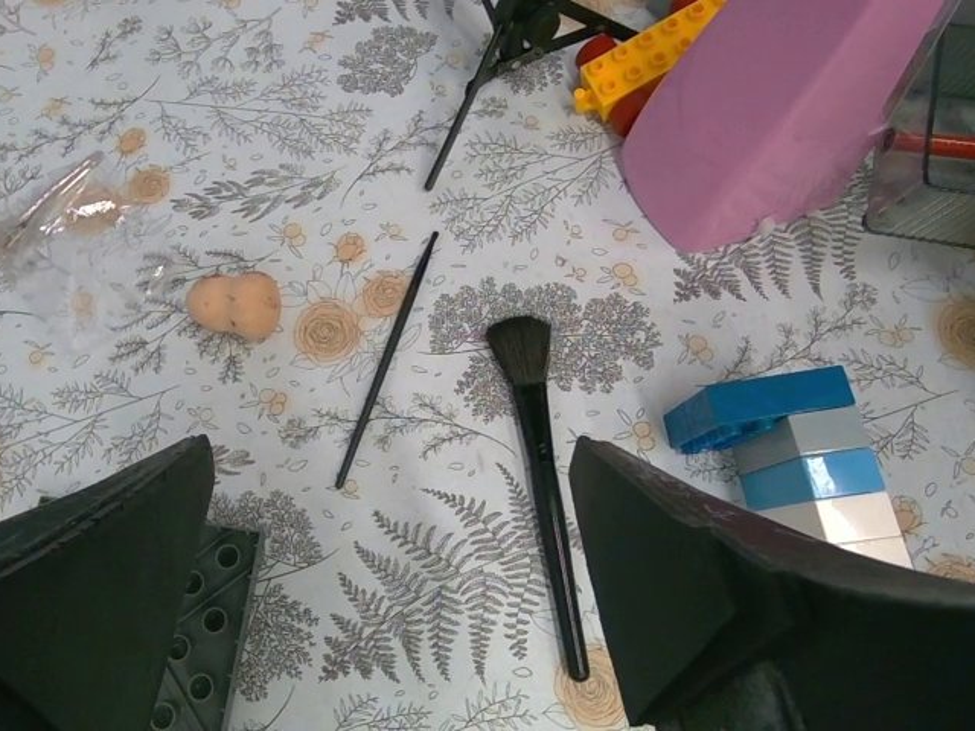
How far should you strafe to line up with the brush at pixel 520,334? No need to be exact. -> Right 71 millimeters.
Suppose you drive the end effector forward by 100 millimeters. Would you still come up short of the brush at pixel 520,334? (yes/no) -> Yes.
